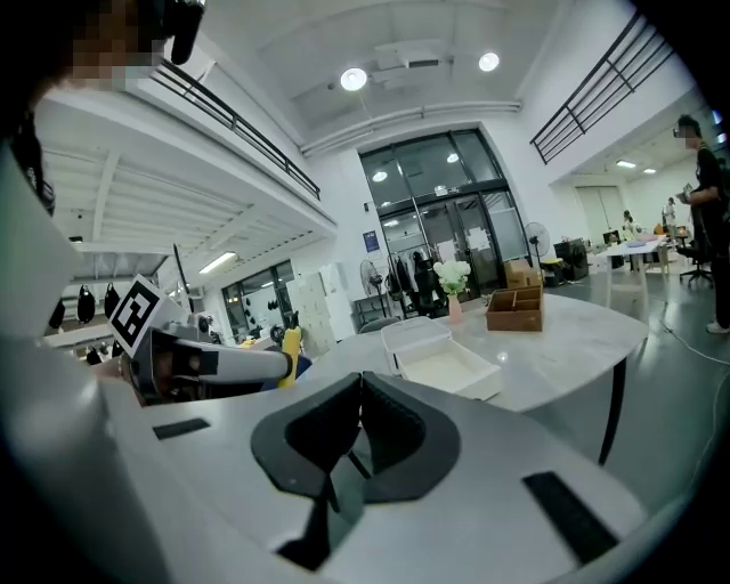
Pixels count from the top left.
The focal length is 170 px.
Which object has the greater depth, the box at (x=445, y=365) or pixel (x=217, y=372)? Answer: The box at (x=445, y=365)
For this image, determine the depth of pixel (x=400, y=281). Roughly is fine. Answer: 12 ft
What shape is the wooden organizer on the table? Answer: It is a rectangular box with divided compartments.
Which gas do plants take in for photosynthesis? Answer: Carbon dioxide
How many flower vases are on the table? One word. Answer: One
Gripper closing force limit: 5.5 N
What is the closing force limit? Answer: 5.5 N
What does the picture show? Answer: A fisheye view over a black gripper shows a white table with an open white box, a wooden organizer and a vase of flowers in a large workshop-like room.
